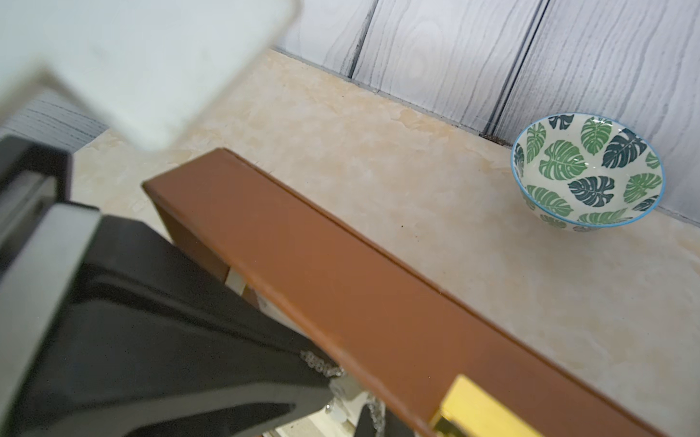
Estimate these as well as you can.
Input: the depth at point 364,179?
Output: 14.6 in
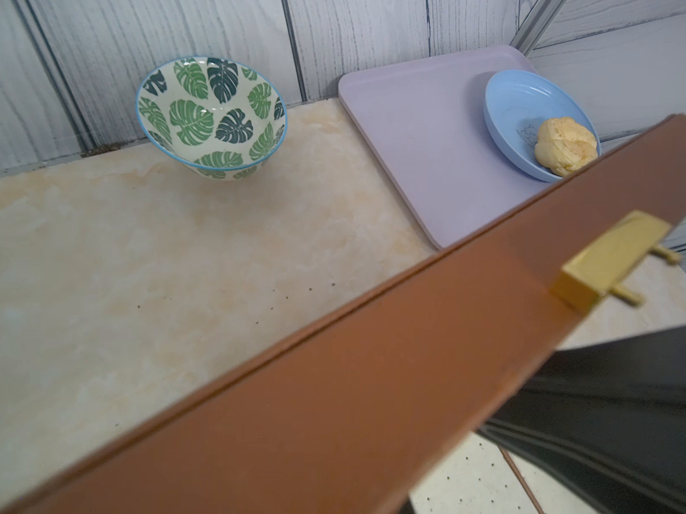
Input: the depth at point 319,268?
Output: 11.0 in
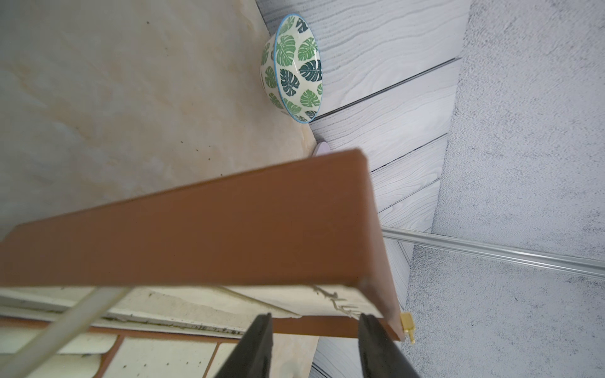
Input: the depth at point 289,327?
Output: 9.1 in
